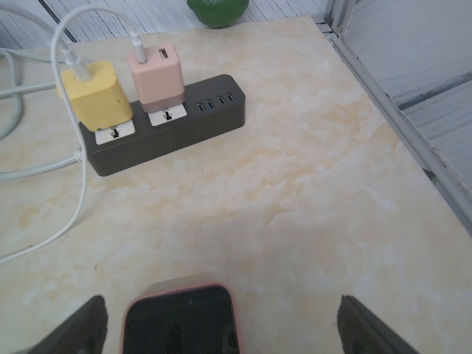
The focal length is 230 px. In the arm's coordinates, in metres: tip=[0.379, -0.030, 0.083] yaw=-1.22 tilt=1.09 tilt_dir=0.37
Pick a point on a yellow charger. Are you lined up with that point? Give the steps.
Yellow charger: pixel (95, 96)
Where the gripper would land if lowered straight down: (228, 315)
Error right in the picture ≈ -0.094 m
Error up in the picture ≈ 0.119 m
Picture right, in the arm's axes = (cos(yaw), sin(yaw)) = (cos(-1.22), sin(-1.22)) = (0.344, -0.939)
Picture up, in the arm's axes = (-sin(yaw), cos(yaw)) = (0.939, 0.344)
Move = error right × picture right + error up × picture up = -0.094 × (0.344, -0.939) + 0.119 × (0.939, 0.344) = (0.079, 0.129) m
Target = tip + move = (0.379, -0.030) + (0.079, 0.129) = (0.458, 0.099) m
Distance to move = √(0.079² + 0.129²) = 0.151 m
Lined up (within 0.02 m)? 0.151 ≥ 0.02, so no
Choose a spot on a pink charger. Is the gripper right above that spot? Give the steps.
Pink charger: pixel (156, 80)
Where the gripper would land if lowered straight down: (228, 315)
Error right in the picture ≈ -0.057 m
Error up in the picture ≈ 0.144 m
Picture right, in the arm's axes = (cos(yaw), sin(yaw)) = (cos(-1.22), sin(-1.22)) = (0.344, -0.939)
Picture up, in the arm's axes = (-sin(yaw), cos(yaw)) = (0.939, 0.344)
Move = error right × picture right + error up × picture up = -0.057 × (0.344, -0.939) + 0.144 × (0.939, 0.344) = (0.116, 0.103) m
Target = tip + move = (0.379, -0.030) + (0.116, 0.103) = (0.495, 0.073) m
Distance to move = √(0.116² + 0.103²) = 0.155 m
Lined up (within 0.02 m)? 0.155 ≥ 0.02, so no
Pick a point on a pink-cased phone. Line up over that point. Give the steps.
Pink-cased phone: pixel (179, 324)
Where the gripper would land if lowered straight down: (228, 315)
Error right in the picture ≈ -0.031 m
Error up in the picture ≈ -0.005 m
Picture right, in the arm's axes = (cos(yaw), sin(yaw)) = (cos(-1.22), sin(-1.22)) = (0.344, -0.939)
Picture up, in the arm's axes = (-sin(yaw), cos(yaw)) = (0.939, 0.344)
Move = error right × picture right + error up × picture up = -0.031 × (0.344, -0.939) + (-0.005) × (0.939, 0.344) = (-0.015, 0.027) m
Target = tip + move = (0.379, -0.030) + (-0.015, 0.027) = (0.364, -0.003) m
Distance to move = √((-0.015)² + 0.027²) = 0.031 m
Lined up already (within 0.02 m)? 0.031 ≥ 0.02, so no
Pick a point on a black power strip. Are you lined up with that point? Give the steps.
Black power strip: pixel (183, 125)
Where the gripper would land if lowered straight down: (228, 315)
Error right in the picture ≈ -0.039 m
Error up in the picture ≈ 0.134 m
Picture right, in the arm's axes = (cos(yaw), sin(yaw)) = (cos(-1.22), sin(-1.22)) = (0.344, -0.939)
Picture up, in the arm's axes = (-sin(yaw), cos(yaw)) = (0.939, 0.344)
Move = error right × picture right + error up × picture up = -0.039 × (0.344, -0.939) + 0.134 × (0.939, 0.344) = (0.112, 0.083) m
Target = tip + move = (0.379, -0.030) + (0.112, 0.083) = (0.491, 0.053) m
Distance to move = √(0.112² + 0.083²) = 0.139 m
Lined up (within 0.02 m)? 0.139 ≥ 0.02, so no
